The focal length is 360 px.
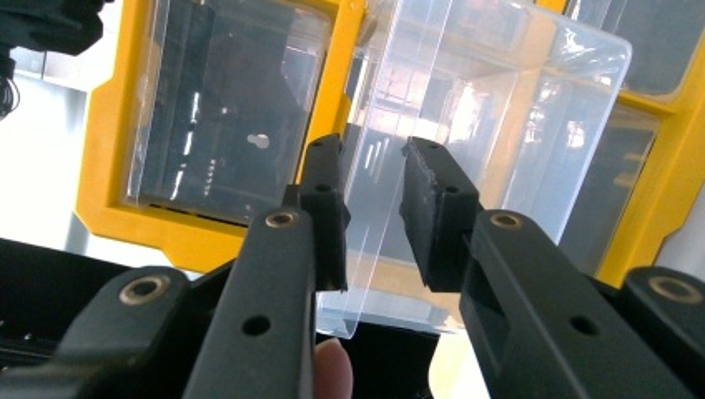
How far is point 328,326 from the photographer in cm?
11.9

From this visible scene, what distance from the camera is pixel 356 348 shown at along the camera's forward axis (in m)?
1.24

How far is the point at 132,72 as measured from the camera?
0.16 metres

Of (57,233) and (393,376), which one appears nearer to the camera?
(393,376)

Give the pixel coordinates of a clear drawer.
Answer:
(466, 140)

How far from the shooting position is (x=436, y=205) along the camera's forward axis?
87mm

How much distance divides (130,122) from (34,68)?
2.14 metres

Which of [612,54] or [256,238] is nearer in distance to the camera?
[256,238]

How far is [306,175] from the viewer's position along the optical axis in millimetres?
95

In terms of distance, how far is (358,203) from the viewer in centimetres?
11.3

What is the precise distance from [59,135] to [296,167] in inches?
74.43

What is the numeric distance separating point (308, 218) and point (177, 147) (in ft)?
0.43

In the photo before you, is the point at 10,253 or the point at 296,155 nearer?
the point at 296,155

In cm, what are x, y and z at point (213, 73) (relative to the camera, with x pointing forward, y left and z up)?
(17.8, 6.9, 6.2)

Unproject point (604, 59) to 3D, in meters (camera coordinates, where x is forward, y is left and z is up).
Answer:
(0.113, -0.079, 0.044)

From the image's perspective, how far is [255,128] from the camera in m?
0.18

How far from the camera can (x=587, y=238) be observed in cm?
21.0

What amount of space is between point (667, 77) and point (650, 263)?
10.3 centimetres
